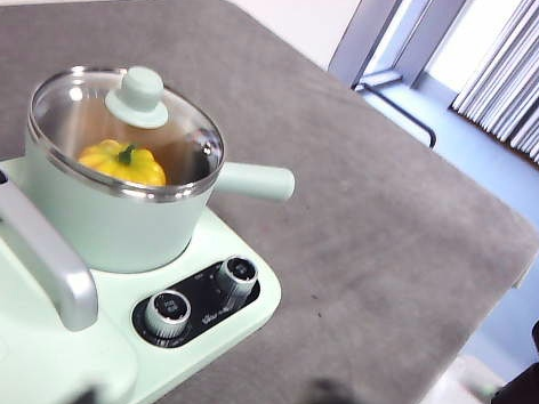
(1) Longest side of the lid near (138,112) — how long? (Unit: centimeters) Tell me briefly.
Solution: At its longest, the lid near (138,112) measures roughly 15.3cm.
